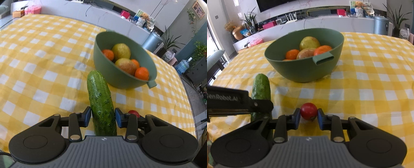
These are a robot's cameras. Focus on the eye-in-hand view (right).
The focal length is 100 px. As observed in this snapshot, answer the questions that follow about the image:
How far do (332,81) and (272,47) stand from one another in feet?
0.61

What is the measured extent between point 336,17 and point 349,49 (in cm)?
136.5

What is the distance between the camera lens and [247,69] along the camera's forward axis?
13.95 inches

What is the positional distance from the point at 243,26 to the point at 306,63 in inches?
101.38

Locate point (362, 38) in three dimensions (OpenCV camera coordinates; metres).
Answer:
(0.235, -0.208, 0.376)

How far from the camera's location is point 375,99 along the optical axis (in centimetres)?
17.1

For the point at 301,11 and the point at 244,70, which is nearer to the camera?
the point at 244,70

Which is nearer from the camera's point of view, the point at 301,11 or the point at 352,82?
the point at 352,82

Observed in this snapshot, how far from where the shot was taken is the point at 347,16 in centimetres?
131.4

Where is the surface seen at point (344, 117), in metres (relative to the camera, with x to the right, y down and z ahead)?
(0.059, 0.057, 0.162)

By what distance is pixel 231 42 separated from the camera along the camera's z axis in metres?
1.92

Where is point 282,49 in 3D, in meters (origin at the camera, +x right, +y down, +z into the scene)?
(-0.086, -0.106, 0.287)

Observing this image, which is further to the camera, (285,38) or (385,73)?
(285,38)

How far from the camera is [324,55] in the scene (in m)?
0.15

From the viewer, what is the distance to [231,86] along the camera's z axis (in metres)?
0.30

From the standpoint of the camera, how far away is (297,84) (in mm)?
237

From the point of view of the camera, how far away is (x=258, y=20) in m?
1.66

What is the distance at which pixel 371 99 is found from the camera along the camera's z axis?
0.570 feet

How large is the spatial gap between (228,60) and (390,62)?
3.00 metres

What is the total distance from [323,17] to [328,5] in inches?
12.22

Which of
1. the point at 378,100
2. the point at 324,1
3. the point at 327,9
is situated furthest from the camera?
the point at 327,9

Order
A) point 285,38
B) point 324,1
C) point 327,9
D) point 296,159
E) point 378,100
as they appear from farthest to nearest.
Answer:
1. point 327,9
2. point 324,1
3. point 285,38
4. point 378,100
5. point 296,159

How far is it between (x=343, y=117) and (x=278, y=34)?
187.4 cm
